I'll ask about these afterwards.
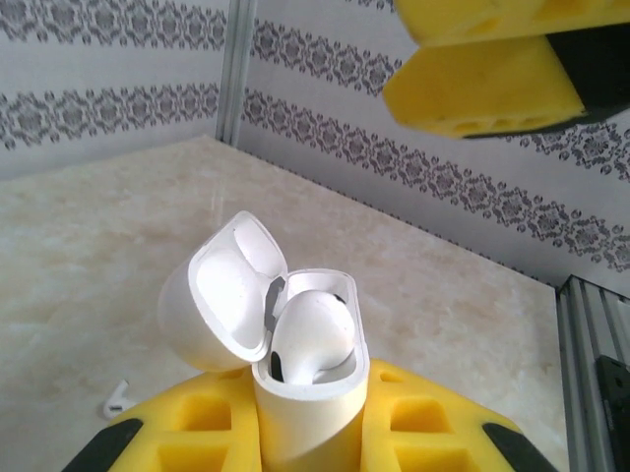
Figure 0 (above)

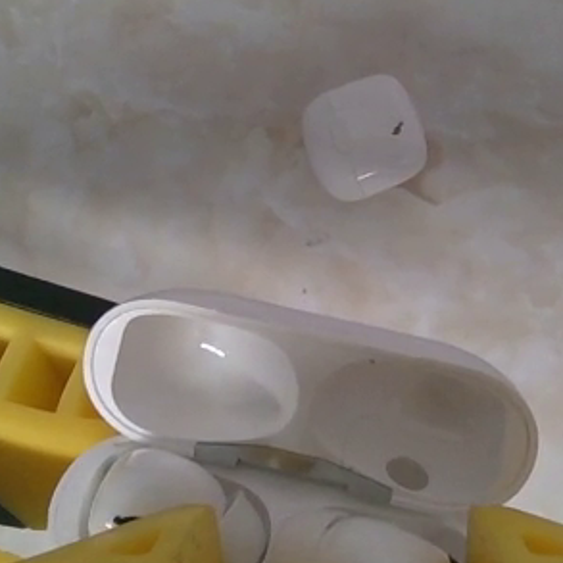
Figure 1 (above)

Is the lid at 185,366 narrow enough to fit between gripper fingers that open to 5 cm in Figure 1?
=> Yes.
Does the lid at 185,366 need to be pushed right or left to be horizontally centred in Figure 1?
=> Right.
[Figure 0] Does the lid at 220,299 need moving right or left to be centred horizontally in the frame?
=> Right.
